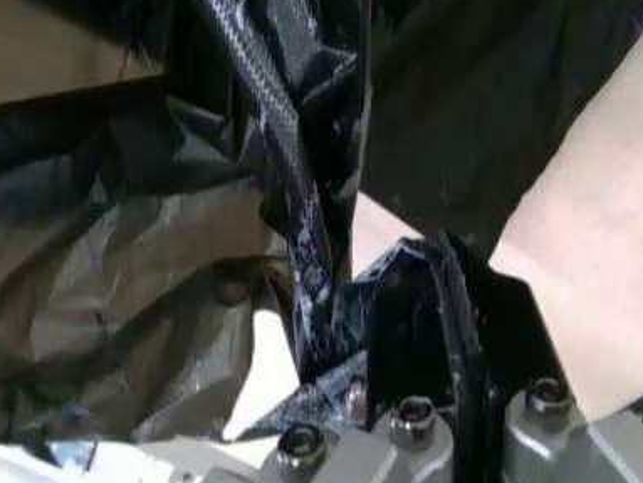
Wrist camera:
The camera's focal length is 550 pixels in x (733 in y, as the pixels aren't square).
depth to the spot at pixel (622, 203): 0.374 m
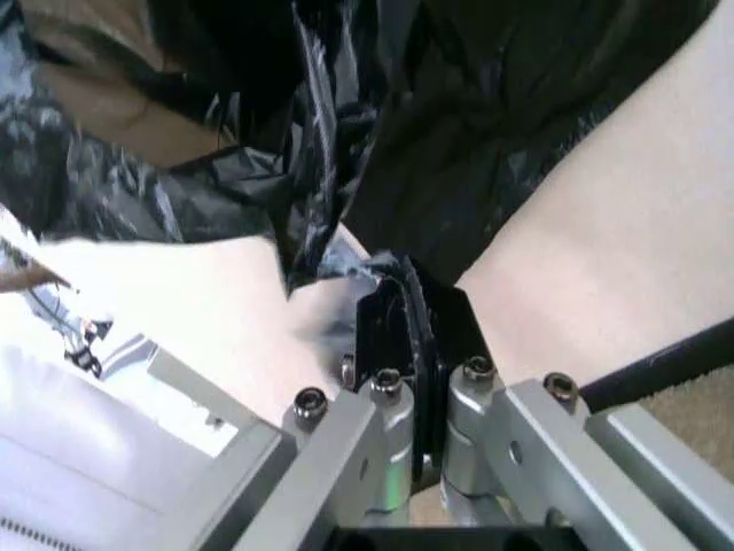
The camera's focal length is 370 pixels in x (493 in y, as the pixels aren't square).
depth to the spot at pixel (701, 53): 0.269 m
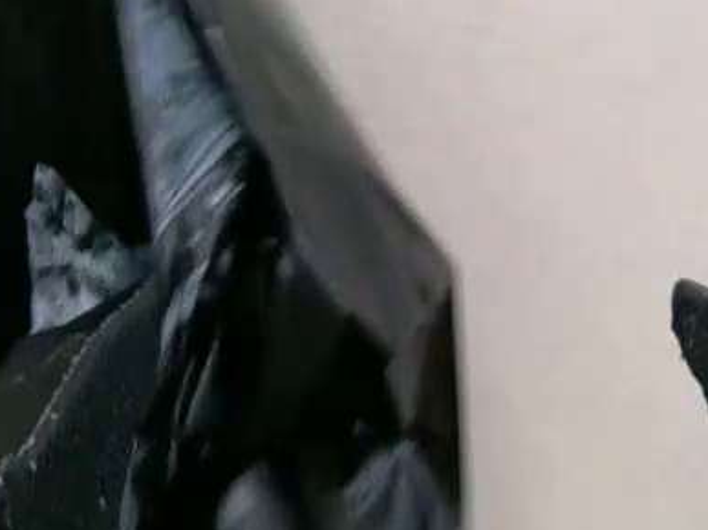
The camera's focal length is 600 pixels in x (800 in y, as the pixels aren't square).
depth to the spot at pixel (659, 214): 0.274 m
